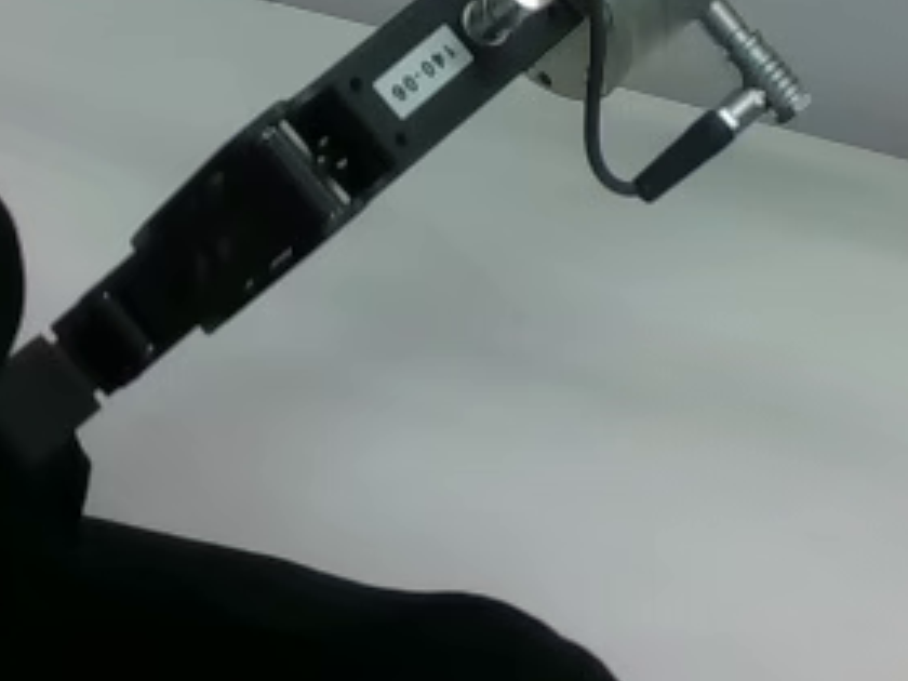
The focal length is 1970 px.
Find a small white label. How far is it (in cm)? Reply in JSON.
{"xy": [442, 56], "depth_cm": 41.9}
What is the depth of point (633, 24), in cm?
43.7
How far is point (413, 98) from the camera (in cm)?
41.6
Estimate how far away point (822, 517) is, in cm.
52.1
